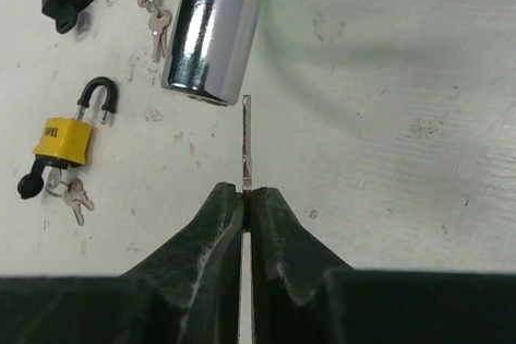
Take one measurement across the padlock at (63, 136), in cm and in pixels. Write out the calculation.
Real span ≈ 4.2 cm
Edges: (44, 126), (86, 150)
Apparent span = sqrt((86 - 44)^2 + (150 - 126)^2) = 48 px
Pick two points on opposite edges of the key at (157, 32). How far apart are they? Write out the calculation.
Real span ≈ 4.2 cm
Edges: (153, 59), (162, 9)
Apparent span = sqrt((162 - 153)^2 + (59 - 9)^2) = 51 px
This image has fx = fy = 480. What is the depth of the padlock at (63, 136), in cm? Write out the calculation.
Depth = focal length * real span / apparent span = 480 * 4.2 / 48 = 42.0 cm
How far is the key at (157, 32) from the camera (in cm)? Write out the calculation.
Depth = focal length * real span / apparent span = 480 * 4.2 / 51 = 39.5 cm
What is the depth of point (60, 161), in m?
0.390
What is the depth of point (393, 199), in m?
0.242
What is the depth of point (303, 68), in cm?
29.1
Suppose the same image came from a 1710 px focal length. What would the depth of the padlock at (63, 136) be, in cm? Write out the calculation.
Depth = focal length * real span / apparent span = 1710 * 4.2 / 48 = 149.6 cm
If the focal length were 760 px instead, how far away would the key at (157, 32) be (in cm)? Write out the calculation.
Depth = focal length * real span / apparent span = 760 * 4.2 / 51 = 62.6 cm
